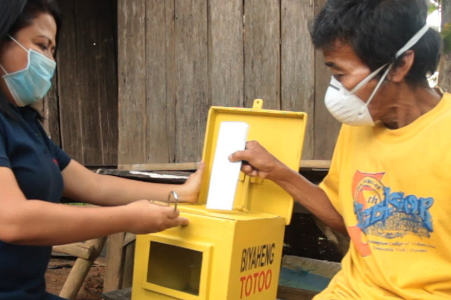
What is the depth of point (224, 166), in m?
2.223
